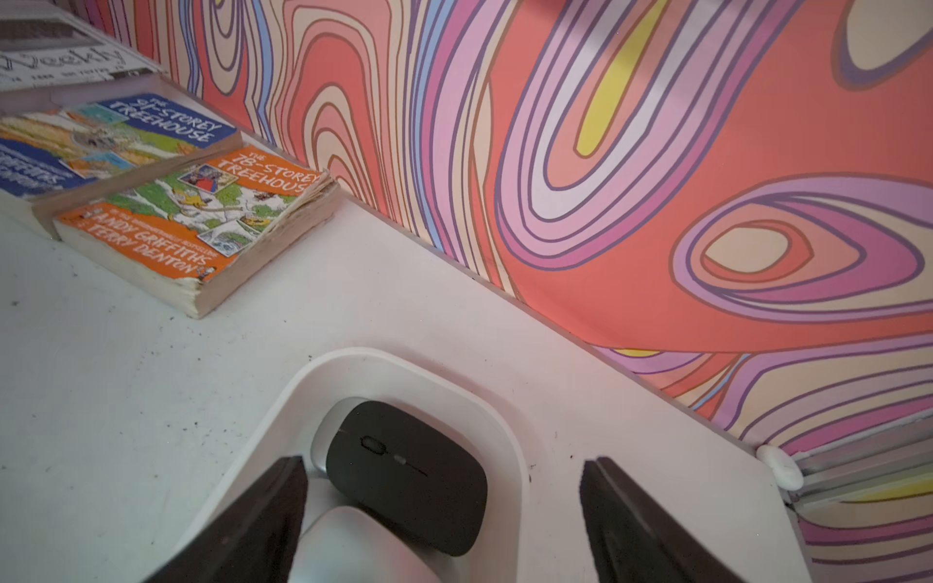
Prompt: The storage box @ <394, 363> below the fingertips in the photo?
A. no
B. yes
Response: A

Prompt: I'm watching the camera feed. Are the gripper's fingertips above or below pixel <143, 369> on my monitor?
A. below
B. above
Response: A

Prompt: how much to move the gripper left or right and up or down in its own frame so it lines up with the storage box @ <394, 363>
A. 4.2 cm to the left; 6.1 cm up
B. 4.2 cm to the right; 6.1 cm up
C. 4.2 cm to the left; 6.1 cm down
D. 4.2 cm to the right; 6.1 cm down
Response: C

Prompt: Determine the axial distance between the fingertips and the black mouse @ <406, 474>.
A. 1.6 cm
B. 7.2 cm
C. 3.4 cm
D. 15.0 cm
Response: B

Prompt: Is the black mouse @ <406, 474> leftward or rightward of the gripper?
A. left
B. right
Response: A

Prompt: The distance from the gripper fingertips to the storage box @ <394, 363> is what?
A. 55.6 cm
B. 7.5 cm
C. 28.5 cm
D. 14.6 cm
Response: D

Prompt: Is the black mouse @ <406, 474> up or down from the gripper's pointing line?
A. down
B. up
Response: A

